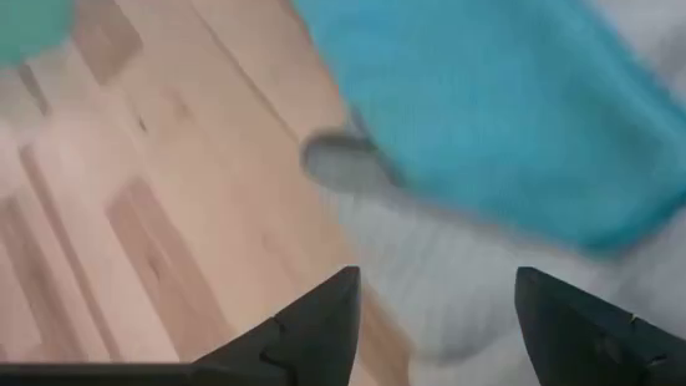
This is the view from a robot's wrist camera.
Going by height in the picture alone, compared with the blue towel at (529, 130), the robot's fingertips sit lower.
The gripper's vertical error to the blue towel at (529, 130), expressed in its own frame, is 0.029 meters up.
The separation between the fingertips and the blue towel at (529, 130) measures 0.091 meters.
